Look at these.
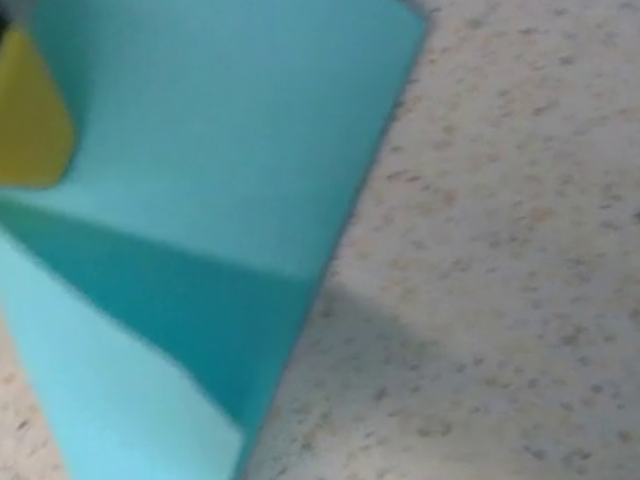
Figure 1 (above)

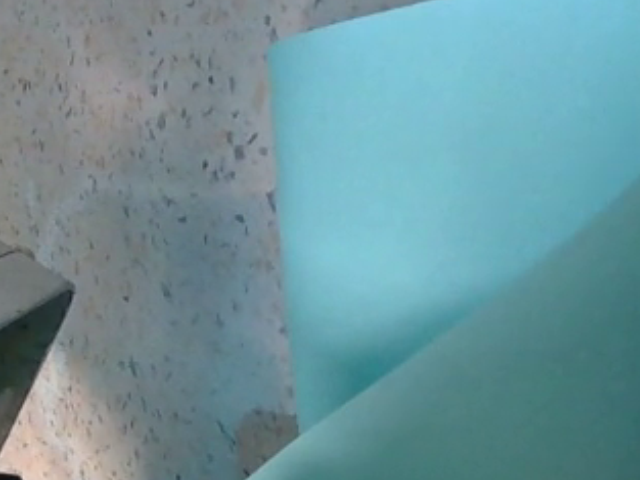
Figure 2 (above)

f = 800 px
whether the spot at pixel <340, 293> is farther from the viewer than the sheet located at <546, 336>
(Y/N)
Y
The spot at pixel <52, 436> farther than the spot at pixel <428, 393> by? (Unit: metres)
The depth of the spot at pixel <52, 436> exceeds that of the spot at pixel <428, 393> by 0.137 m.
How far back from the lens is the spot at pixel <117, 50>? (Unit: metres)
The spot at pixel <117, 50> sits 0.178 m from the camera.
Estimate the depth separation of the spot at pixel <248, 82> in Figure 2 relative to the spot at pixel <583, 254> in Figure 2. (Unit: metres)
Subtracting the depth of the spot at pixel <583, 254> in Figure 2 from that of the spot at pixel <248, 82> in Figure 2 gives 0.054 m.
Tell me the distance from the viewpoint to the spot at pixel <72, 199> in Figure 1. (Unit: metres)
The range from the camera to the spot at pixel <72, 199> in Figure 1 is 0.197 m.
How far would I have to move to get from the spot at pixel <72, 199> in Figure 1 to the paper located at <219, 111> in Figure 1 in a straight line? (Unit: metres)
Straight-line distance, the spot at pixel <72, 199> in Figure 1 to the paper located at <219, 111> in Figure 1: 0.045 m.
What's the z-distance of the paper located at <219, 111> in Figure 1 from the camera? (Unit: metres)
The range from the camera to the paper located at <219, 111> in Figure 1 is 0.213 m.
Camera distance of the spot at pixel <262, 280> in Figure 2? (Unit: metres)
In camera coordinates, the spot at pixel <262, 280> in Figure 2 has a depth of 0.141 m.
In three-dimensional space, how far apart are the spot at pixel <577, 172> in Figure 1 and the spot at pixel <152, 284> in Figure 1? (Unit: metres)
distance from the spot at pixel <577, 172> in Figure 1 to the spot at pixel <152, 284> in Figure 1 is roughly 0.118 m
